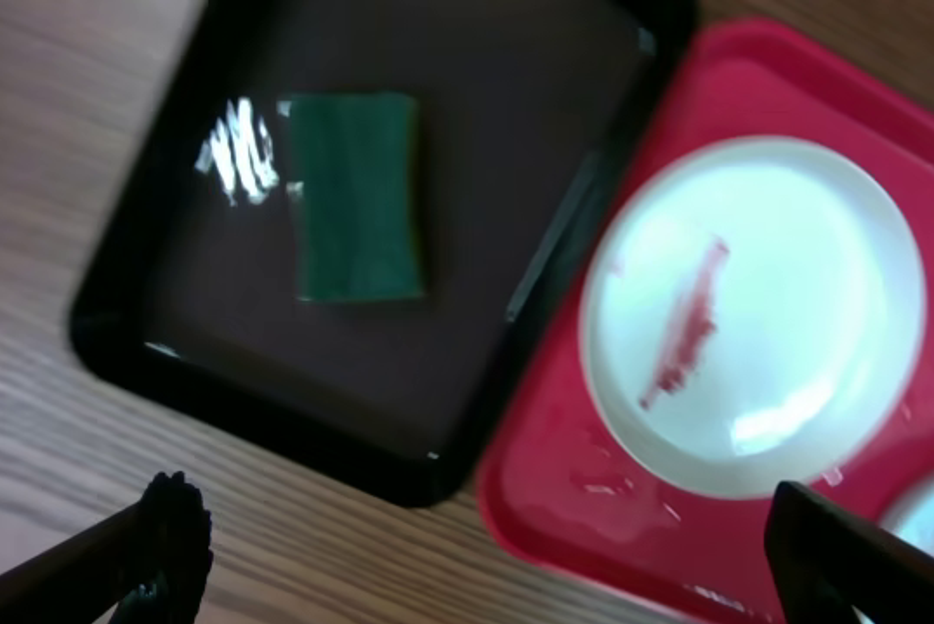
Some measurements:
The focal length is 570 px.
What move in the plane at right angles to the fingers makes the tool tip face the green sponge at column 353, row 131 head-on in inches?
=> Left: 2.3 inches and up: 1.4 inches
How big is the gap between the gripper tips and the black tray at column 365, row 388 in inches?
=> 8.1 inches
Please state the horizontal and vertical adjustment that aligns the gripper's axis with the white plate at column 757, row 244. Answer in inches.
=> Right: 5.7 inches and down: 1.0 inches
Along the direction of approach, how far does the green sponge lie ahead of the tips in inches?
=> 7.2 inches
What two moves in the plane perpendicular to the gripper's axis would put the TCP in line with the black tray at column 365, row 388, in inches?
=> Left: 2.4 inches and down: 3.5 inches
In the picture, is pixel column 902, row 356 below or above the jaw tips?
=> Above
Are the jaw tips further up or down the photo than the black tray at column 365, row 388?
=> Down
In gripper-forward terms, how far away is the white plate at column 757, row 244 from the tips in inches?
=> 8.5 inches
